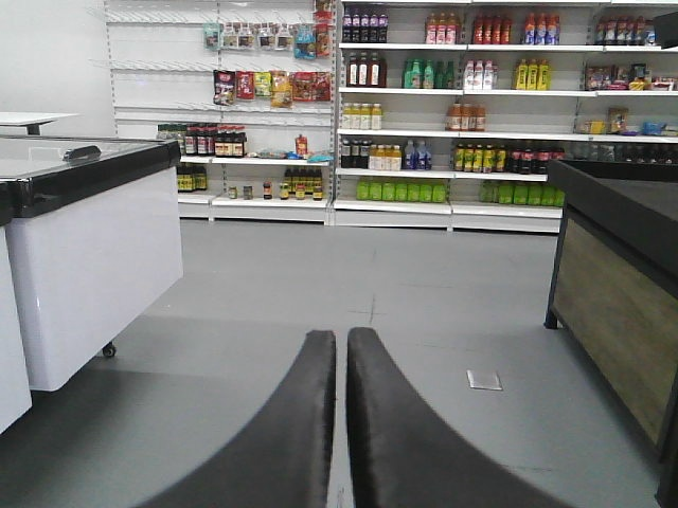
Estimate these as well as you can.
Find the depth of the point at column 369, row 158. around 3.93 m
What's the straight distance from the point at column 243, row 360 over to the wood-panelled display stand located at column 614, row 307? around 1.31 m
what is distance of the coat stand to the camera I can't answer that: there isn't a coat stand in the photo.
